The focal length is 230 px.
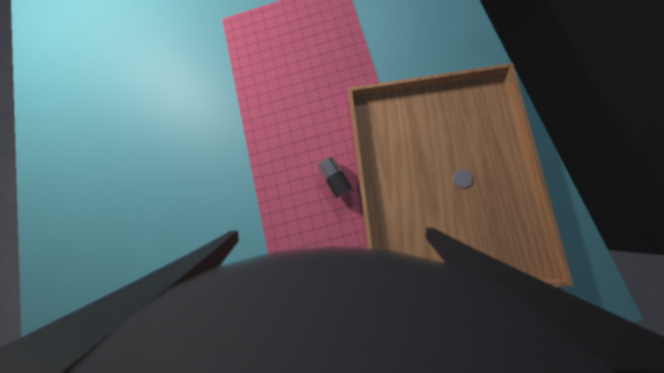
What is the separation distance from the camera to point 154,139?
14.34 inches

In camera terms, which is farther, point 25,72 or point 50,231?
point 25,72

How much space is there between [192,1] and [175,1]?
1.23 inches

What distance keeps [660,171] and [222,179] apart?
2.293 feet

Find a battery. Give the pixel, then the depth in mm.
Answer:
[334, 177], 298 mm

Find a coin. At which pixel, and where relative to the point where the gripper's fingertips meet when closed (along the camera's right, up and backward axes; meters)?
[462, 178], offset (0.168, 0.034, -0.182)

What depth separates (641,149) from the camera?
0.399 metres

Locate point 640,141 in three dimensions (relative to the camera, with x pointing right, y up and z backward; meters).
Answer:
(0.522, 0.076, -0.397)

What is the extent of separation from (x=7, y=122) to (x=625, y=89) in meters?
2.838

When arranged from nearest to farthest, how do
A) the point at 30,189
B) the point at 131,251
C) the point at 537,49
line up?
the point at 131,251, the point at 30,189, the point at 537,49

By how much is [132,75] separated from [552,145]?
637 mm

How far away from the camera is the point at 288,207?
0.324m

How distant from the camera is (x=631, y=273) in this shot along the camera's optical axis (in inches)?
40.94

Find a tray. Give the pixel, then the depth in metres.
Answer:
[442, 143], 0.315 metres

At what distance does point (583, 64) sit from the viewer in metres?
0.444

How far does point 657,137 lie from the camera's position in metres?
0.375

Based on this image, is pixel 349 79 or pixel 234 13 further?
pixel 234 13

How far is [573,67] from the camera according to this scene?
0.463 meters

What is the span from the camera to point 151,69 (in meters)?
0.387

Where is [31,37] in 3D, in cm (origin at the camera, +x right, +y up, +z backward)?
(-54.4, 27.0, -42.5)
